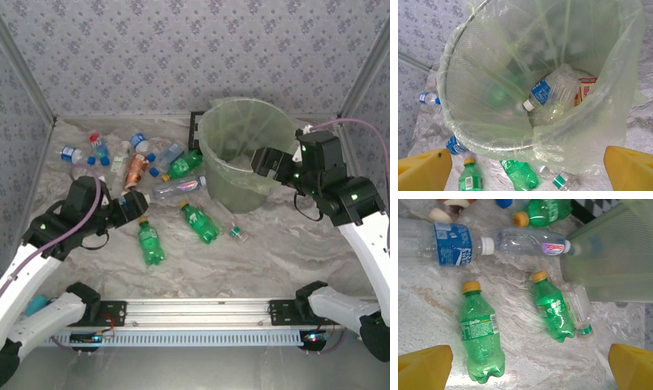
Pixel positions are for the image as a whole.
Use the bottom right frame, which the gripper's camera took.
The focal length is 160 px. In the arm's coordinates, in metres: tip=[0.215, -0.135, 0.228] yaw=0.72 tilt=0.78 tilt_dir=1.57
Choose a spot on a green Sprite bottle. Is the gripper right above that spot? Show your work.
Green Sprite bottle: pixel (479, 338)
Where the gripper would land: (468, 328)
Gap right in the image ≈ 0.017 m
Gap up in the image ≈ -0.015 m
Image right, in the arm's axes = (cos(yaw), sin(yaw)) = (cos(0.72), sin(0.72)) = (0.752, 0.659)
Image up, in the arm's axes = (-sin(yaw), cos(yaw)) = (-0.659, 0.752)
Move = gap right × image right + gap up × image up = 0.017 × (0.752, 0.659) + (-0.015) × (-0.659, 0.752) = (0.023, 0.000) m
Goal = tip + move = (0.215, -0.135) + (0.023, 0.000) = (0.238, -0.135) m
Distance to move = √(0.023² + 0.000²) = 0.023 m
Lined up (within 0.02 m)? 0.023 ≥ 0.02, so no
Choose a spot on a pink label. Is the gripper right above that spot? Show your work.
Pink label: pixel (553, 248)
Where the gripper would land: (468, 328)
Gap right in the image ≈ 0.169 m
Gap up in the image ≈ 0.161 m
Image right, in the arm's axes = (cos(yaw), sin(yaw)) = (cos(0.72), sin(0.72)) = (0.752, 0.659)
Image up, in the arm's axes = (-sin(yaw), cos(yaw)) = (-0.659, 0.752)
Move = gap right × image right + gap up × image up = 0.169 × (0.752, 0.659) + 0.161 × (-0.659, 0.752) = (0.021, 0.232) m
Goal = tip + move = (0.215, -0.135) + (0.021, 0.232) = (0.236, 0.097) m
Distance to move = √(0.021² + 0.232²) = 0.233 m
Lined up (within 0.02 m)? 0.233 ≥ 0.02, so no
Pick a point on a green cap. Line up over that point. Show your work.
Green cap: pixel (584, 330)
Where the gripper would land: (468, 328)
Gap right in the image ≈ 0.281 m
Gap up in the image ≈ -0.022 m
Image right, in the arm's axes = (cos(yaw), sin(yaw)) = (cos(0.72), sin(0.72)) = (0.752, 0.659)
Image up, in the arm's axes = (-sin(yaw), cos(yaw)) = (-0.659, 0.752)
Move = gap right × image right + gap up × image up = 0.281 × (0.752, 0.659) + (-0.022) × (-0.659, 0.752) = (0.226, 0.169) m
Goal = tip + move = (0.215, -0.135) + (0.226, 0.169) = (0.441, 0.034) m
Distance to move = √(0.226² + 0.169²) = 0.282 m
Lined up before moving (within 0.02 m)? 0.282 ≥ 0.02, so no
